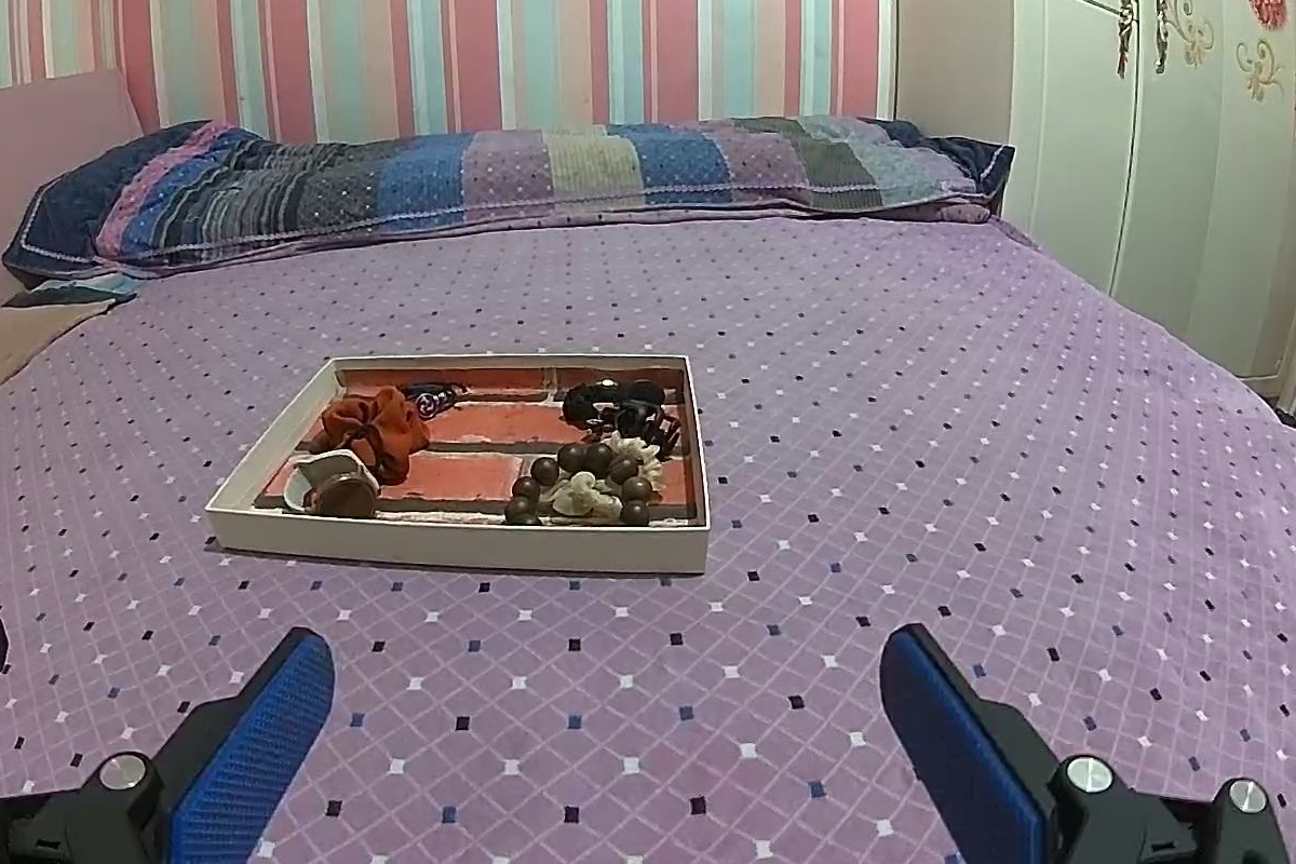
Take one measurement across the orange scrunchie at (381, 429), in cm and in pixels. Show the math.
True size ≈ 5.6 cm
Edge pixels: (358, 455), (402, 394)
Size in the image = √((402 − 358)² + (455 − 394)²) = 75 px
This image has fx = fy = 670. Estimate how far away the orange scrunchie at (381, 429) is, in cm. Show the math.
Distance from the camera = focal length × true size ÷ size in the image = 670 × 5.6 ÷ 75 = 50.0 cm
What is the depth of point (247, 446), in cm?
53.7
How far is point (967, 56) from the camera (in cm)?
121.4
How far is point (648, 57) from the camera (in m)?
1.586
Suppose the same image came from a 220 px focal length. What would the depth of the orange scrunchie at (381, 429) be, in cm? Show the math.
Distance from the camera = focal length × true size ÷ size in the image = 220 × 5.6 ÷ 75 = 16.4 cm
